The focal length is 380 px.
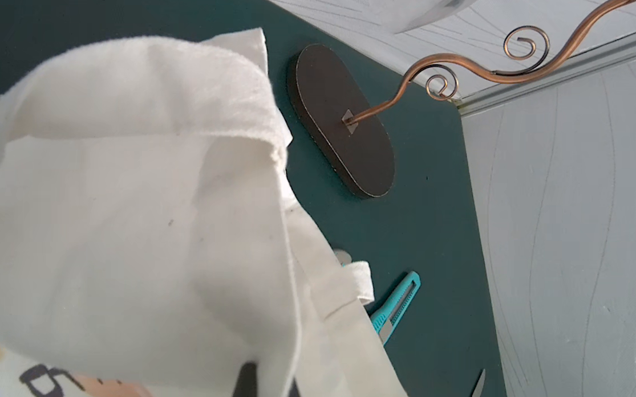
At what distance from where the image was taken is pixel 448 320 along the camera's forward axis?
64.4 cm

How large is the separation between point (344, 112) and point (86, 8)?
0.315 metres

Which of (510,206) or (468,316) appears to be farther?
(510,206)

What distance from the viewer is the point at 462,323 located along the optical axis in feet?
2.224

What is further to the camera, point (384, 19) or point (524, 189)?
point (524, 189)

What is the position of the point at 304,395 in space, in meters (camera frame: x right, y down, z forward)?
(-0.006, 0.062, 0.135)

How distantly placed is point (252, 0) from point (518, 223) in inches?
24.97

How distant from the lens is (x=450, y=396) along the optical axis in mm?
606

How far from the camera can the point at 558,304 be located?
0.747 meters

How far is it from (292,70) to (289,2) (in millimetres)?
95

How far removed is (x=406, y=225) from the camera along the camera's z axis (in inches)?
23.74

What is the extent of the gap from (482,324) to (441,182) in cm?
24.3

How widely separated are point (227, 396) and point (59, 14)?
0.311 m

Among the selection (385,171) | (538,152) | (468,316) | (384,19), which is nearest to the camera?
(384,19)

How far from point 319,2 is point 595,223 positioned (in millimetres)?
587

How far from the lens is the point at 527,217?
0.787 metres

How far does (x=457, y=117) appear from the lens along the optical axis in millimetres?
828

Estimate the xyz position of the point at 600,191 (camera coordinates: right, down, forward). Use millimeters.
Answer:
(472, -14, 721)

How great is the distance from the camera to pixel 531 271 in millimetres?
776

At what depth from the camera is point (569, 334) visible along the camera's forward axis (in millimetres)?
734

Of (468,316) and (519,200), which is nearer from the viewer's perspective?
(468,316)

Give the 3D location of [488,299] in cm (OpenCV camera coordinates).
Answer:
(30.7, 17.3, 77.0)

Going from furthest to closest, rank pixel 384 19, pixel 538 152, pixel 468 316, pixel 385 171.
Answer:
1. pixel 538 152
2. pixel 468 316
3. pixel 385 171
4. pixel 384 19
